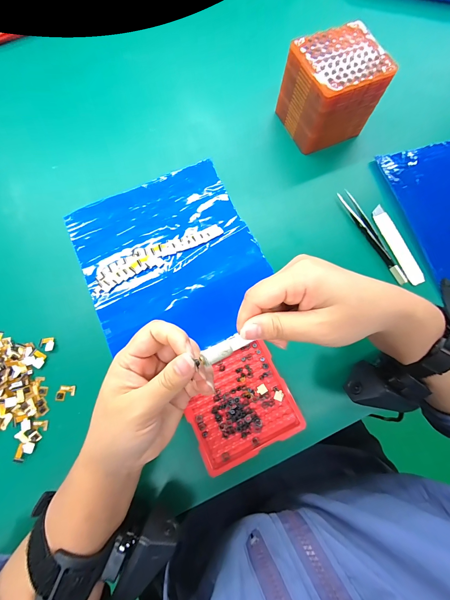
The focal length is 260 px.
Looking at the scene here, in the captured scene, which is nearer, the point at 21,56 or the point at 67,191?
the point at 67,191

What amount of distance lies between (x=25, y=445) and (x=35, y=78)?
1.659 ft

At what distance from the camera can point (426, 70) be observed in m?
0.414

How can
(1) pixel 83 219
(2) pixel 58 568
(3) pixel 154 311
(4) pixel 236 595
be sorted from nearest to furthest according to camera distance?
(2) pixel 58 568
(4) pixel 236 595
(3) pixel 154 311
(1) pixel 83 219

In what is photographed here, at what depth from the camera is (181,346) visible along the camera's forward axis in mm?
174

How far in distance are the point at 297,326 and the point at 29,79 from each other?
1.757 ft

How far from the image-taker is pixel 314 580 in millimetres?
190

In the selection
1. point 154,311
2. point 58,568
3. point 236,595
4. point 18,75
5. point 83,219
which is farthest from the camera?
point 18,75

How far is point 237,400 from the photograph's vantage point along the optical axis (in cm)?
26.0

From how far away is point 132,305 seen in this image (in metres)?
0.291

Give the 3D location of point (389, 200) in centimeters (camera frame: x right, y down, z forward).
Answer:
(20.0, -12.1, 32.0)

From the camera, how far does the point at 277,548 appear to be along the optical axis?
0.211 meters

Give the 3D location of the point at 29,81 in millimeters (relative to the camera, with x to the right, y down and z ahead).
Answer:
(-294, -327, 393)

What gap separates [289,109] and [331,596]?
46.8 centimetres

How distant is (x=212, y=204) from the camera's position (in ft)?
1.057

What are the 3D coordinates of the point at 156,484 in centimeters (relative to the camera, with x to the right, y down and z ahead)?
(-6.3, 17.1, 24.3)

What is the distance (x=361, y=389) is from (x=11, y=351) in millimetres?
341

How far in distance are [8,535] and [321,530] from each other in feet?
0.898

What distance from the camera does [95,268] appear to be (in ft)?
0.995

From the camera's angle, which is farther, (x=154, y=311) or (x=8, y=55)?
(x=8, y=55)

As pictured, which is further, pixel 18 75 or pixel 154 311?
pixel 18 75

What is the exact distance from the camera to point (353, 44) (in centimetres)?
28.5

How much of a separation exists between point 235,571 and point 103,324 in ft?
0.822
